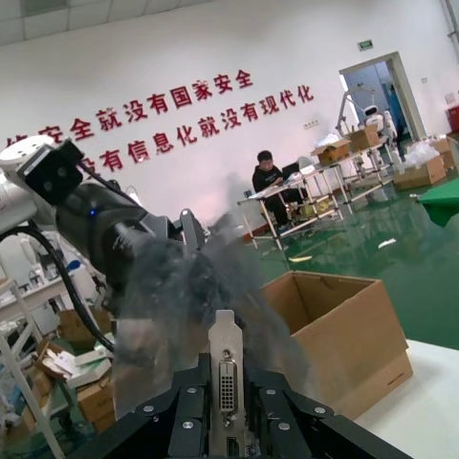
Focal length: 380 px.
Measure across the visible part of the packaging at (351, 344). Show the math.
Real span ≈ 24.2 cm
Endpoints: (314, 274), (380, 398)
Span in pixels = √((380 − 314)² + (398 − 274)²) = 140 px
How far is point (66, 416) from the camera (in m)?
2.430
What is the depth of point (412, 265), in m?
2.716
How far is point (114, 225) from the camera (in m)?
0.329
